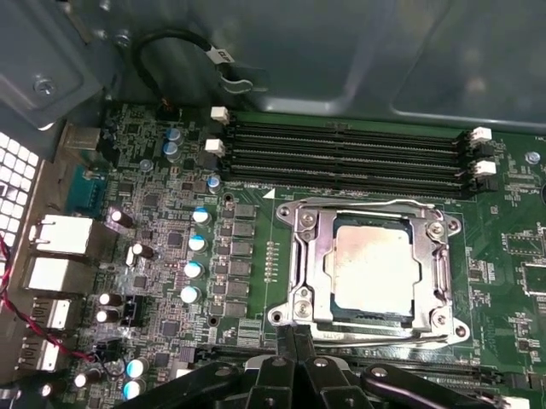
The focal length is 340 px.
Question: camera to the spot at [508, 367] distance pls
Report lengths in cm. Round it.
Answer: 17 cm or so.

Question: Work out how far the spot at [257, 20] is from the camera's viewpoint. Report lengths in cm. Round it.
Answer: It's roughly 15 cm from the lens.

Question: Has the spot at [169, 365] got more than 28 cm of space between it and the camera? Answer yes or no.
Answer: no

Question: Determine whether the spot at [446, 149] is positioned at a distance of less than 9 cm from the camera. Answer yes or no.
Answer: no

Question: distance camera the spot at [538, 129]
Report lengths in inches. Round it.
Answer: Roughly 8 in.

